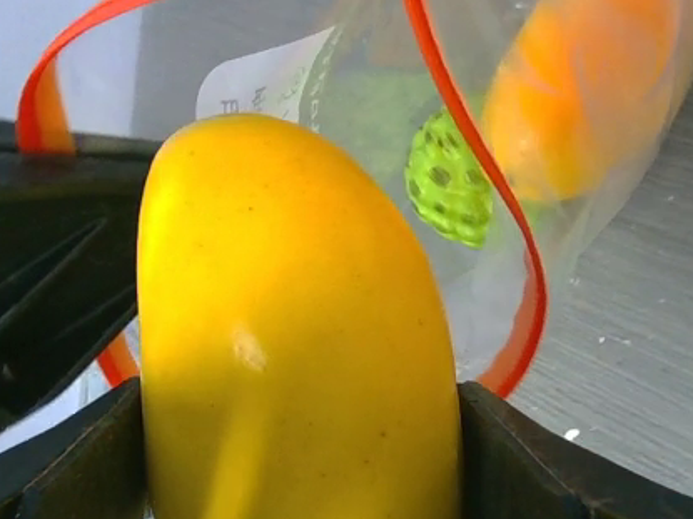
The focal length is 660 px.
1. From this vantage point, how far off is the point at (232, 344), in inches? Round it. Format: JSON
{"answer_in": 4}
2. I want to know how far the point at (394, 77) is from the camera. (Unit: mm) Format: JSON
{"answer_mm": 423}
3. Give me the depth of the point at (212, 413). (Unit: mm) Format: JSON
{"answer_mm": 103}
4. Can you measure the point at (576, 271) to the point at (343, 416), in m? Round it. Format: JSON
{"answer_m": 0.28}
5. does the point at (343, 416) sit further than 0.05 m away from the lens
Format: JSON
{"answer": true}
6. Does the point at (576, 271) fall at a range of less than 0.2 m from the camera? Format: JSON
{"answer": false}
